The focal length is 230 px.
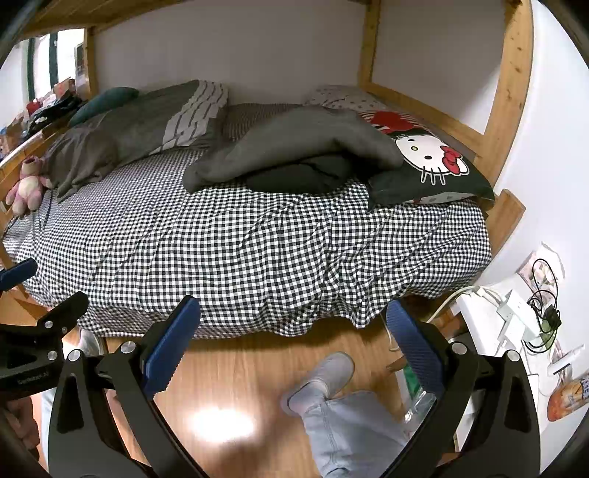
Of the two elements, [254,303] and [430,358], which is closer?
[430,358]

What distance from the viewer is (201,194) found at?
21.14 inches

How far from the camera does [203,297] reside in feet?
1.40

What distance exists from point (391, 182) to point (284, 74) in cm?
115.5

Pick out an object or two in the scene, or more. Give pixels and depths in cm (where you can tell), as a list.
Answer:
- white side table [482, 320]
- grey garment [294, 143]: 49.0 cm
- black cloth [298, 178]: 51.2 cm
- Hello Kitty pillow [430, 161]: 50.0 cm

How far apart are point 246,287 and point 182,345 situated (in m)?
0.35

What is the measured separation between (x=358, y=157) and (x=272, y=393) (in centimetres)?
70.4

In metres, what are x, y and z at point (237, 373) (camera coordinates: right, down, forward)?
(-0.187, 0.422, 0.615)

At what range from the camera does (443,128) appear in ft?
2.15

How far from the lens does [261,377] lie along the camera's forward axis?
616 millimetres

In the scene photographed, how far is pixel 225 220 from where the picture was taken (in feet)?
1.55

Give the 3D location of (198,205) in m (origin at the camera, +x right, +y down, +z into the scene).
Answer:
(-0.236, -0.083, 0.509)

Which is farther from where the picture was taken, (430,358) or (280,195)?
(280,195)

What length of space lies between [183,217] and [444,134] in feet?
2.98

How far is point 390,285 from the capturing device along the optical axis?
1.534 feet

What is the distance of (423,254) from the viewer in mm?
486

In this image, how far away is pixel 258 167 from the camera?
506mm
